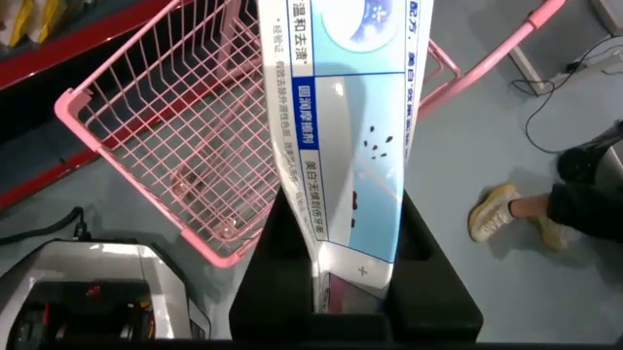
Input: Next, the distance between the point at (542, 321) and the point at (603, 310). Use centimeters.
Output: 38.3 centimeters
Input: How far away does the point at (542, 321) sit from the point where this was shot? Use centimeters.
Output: 141.5 centimeters
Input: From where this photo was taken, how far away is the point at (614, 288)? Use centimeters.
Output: 154.9 centimeters
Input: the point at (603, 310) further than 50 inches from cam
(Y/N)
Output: Y
